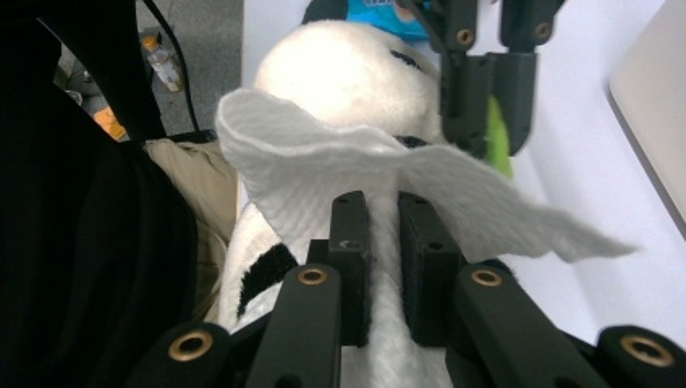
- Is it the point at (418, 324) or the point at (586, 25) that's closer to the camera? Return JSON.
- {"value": "point at (418, 324)"}
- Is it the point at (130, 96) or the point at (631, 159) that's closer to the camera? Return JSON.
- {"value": "point at (631, 159)"}
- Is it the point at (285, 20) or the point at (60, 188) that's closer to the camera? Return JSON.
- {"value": "point at (60, 188)"}
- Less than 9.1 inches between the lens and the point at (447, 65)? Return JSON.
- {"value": true}
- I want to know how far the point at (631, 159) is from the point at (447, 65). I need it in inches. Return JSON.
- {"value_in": 9.6}
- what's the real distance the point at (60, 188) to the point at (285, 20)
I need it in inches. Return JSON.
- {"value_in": 10.4}
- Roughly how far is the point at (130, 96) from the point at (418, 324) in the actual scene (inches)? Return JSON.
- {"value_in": 21.9}
